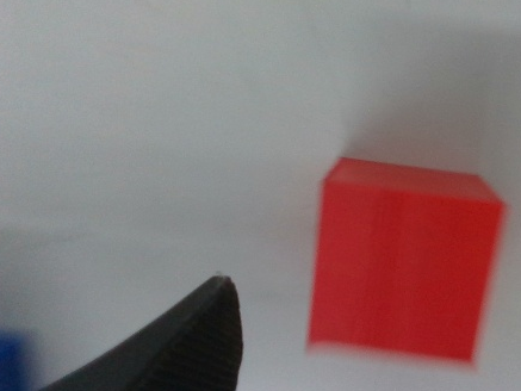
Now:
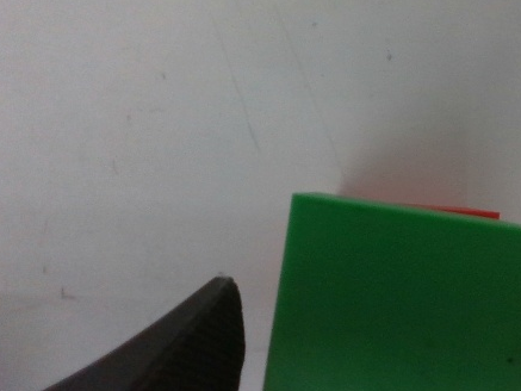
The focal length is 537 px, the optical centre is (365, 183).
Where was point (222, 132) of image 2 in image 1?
[222, 78]
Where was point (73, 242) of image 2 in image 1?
[74, 184]
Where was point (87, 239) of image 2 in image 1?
[88, 181]
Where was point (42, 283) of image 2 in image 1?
[47, 222]
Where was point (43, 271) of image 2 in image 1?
[47, 210]
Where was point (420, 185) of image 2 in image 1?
[429, 145]
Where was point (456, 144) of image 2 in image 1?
[472, 103]
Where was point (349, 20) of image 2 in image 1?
out of view
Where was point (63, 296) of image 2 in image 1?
[68, 235]
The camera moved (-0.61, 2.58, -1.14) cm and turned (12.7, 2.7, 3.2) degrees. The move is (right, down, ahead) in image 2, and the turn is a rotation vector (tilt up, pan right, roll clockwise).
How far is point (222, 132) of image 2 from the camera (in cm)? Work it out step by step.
In image 1: (222, 78)
Lens distortion: small
Without the rotation = (222, 78) rotated by (-12.7, -2.7, -3.2) degrees = (195, 206)
Parallax in y = 206 - 132 = 74 px
Pixels from centre = 206 - 183 = 23 px
Depth = (focal length · move down - pixels from centre · move ahead) / parallax = (537 · 2.58 - 23 · (-1.14)) / 74 = (1385.46 - (-26.22)) / 74 = 1411.68 / 74 = 19.1 cm
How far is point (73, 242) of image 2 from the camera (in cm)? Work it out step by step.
In image 1: (74, 184)
Lens distortion: small
Without the rotation = (74, 184) rotated by (-12.7, -2.7, -3.2) degrees = (35, 325)
Parallax in y = 325 - 242 = 83 px
Pixels from centre = 325 - 183 = 142 px
Depth = (focal length · move down - pixels from centre · move ahead) / parallax = (537 · 2.58 - 142 · (-1.14)) / 83 = (1385.46 - (-161.88)) / 83 = 1547.34 / 83 = 18.6 cm
